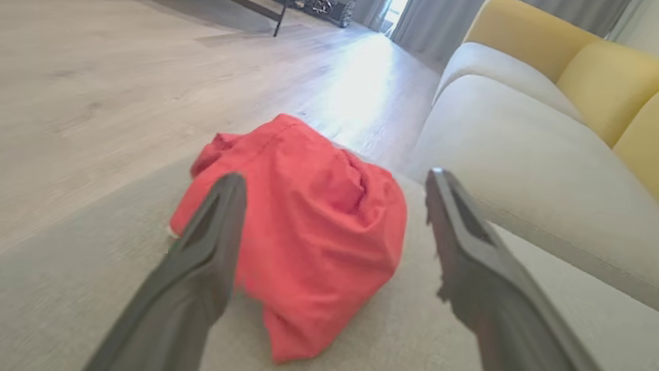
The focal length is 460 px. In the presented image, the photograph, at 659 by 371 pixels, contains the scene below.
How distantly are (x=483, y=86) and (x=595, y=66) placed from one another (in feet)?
3.647

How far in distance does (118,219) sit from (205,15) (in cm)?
204.3

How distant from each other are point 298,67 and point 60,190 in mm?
1361

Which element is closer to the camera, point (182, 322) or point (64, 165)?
point (182, 322)

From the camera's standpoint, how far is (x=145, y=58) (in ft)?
4.819

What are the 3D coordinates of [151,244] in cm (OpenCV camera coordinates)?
(-12.2, 4.0, 31.9)

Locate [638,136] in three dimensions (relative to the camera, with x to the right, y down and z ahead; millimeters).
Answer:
(1008, -157, 1453)

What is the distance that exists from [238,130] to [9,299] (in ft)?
3.533

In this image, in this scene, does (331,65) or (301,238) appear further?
(331,65)

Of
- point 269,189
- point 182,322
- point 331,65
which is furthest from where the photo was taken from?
point 331,65

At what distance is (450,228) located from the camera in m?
0.087

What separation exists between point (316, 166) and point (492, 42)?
2859 mm

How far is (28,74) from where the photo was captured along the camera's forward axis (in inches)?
43.82

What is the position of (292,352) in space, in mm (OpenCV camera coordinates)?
(-21, 95, 269)

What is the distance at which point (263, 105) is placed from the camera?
60.28 inches

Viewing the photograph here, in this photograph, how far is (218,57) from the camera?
1.754 metres

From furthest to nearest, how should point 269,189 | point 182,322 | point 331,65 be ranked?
point 331,65
point 269,189
point 182,322

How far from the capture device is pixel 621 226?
2.503 ft

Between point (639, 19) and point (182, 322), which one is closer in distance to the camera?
point (182, 322)

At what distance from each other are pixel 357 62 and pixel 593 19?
2.059 metres

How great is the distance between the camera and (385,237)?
30.8 centimetres

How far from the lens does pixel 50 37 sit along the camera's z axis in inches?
52.15

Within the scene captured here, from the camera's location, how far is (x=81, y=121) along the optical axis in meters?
1.043
